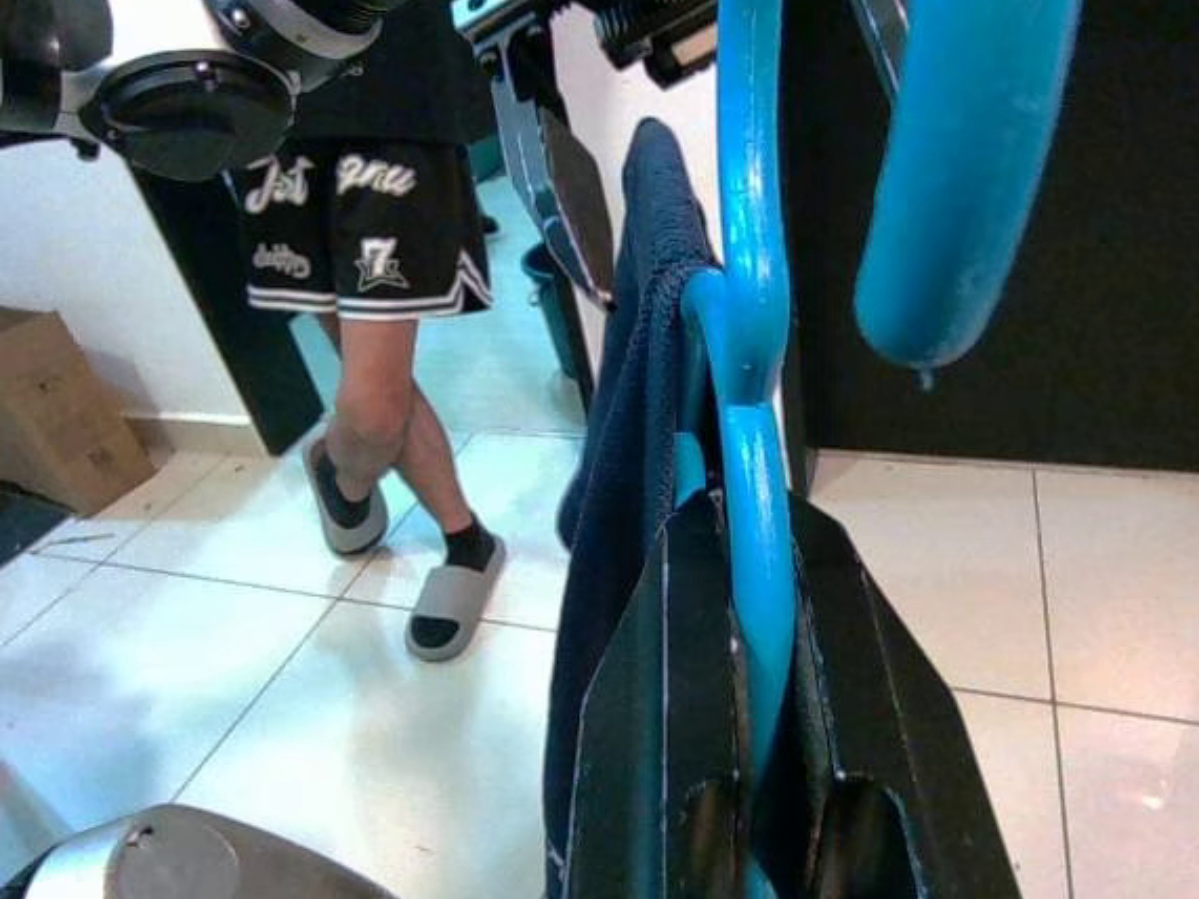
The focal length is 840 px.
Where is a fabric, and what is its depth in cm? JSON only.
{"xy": [362, 232], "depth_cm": 95.2}
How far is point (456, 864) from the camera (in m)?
0.96
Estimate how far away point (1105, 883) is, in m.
0.88
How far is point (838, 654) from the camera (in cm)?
7.1
